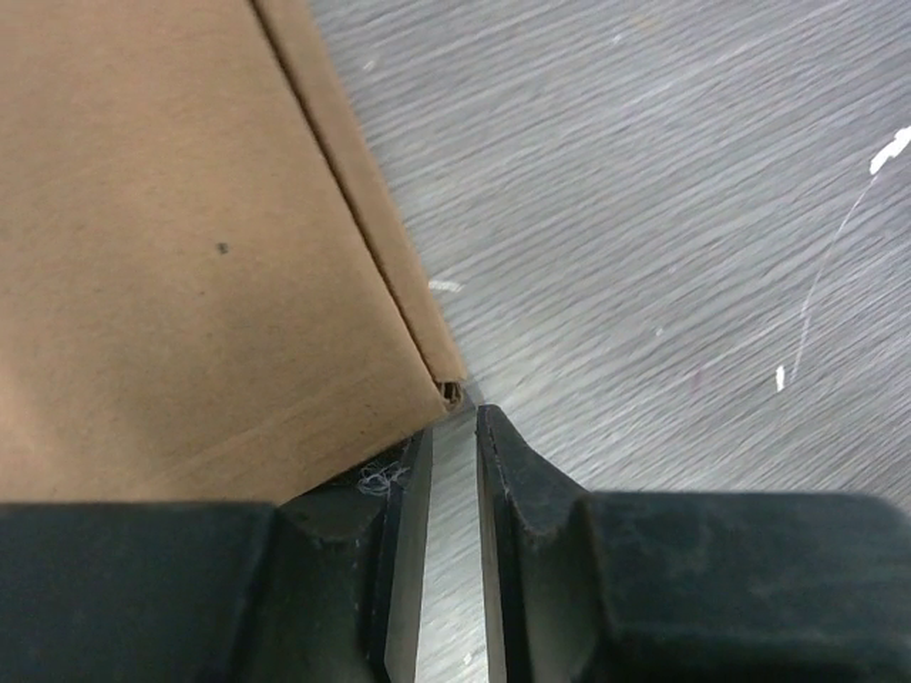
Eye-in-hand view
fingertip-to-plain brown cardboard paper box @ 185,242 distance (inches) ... 2.9
